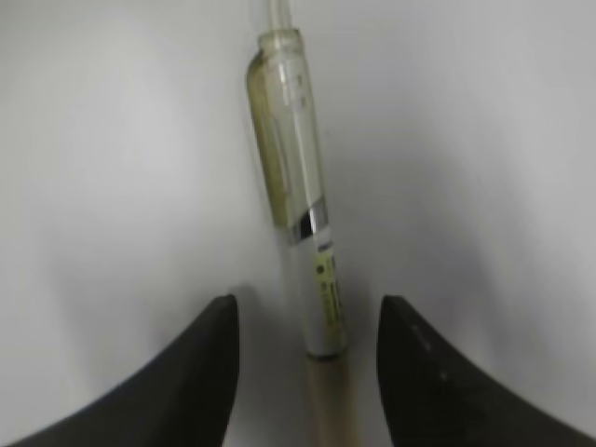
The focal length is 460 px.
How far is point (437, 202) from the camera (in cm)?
12.7
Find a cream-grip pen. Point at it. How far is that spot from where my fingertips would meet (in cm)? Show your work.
Where the fingertips would meet: pixel (308, 342), depth ≈ 12.0 cm
Cream-grip pen: pixel (277, 79), depth ≈ 11.2 cm
Forward = object depth − fingertip depth = 11.2 − 12.0 = -0.8 cm
Right of the fingertips ≈ -0.8 cm
Down from the fingertips ≈ -6.6 cm
Distance = √(forward² + right² + down²) = √((-0.8)² + (-0.8)² + (-6.6)²) = 6.7 cm
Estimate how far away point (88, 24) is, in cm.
11.6
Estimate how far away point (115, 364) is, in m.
0.132
